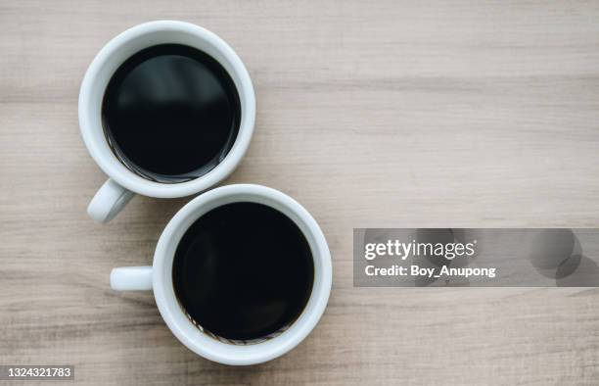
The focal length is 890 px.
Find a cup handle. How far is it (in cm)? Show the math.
Position in the image: (109, 202)
Endpoints: (92, 217), (124, 188)
Span in the image = √((124 - 92)² + (217 - 188)²) = 43 px
Real span ≈ 2.1 cm
Distance = focal length × real span / span in the image = 890 × 2.1 / 43 = 43.5 cm
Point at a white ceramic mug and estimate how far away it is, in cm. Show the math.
Position in the image: (169, 298)
Endpoints: (111, 284), (330, 270)
Span in the image = √((330 - 111)² + (284 - 270)²) = 219 px
Real span ≈ 10.6 cm
Distance = focal length × real span / span in the image = 890 × 10.6 / 219 = 43.1 cm
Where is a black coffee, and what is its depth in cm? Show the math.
Position in the image: (243, 271)
Endpoints: (172, 281), (312, 261)
Span in the image = √((312 - 172)² + (281 - 261)²) = 141 px
Real span ≈ 7.4 cm
Distance = focal length × real span / span in the image = 890 × 7.4 / 141 = 46.7 cm
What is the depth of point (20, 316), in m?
0.485
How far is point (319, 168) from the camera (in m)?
0.485
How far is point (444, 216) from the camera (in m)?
0.489
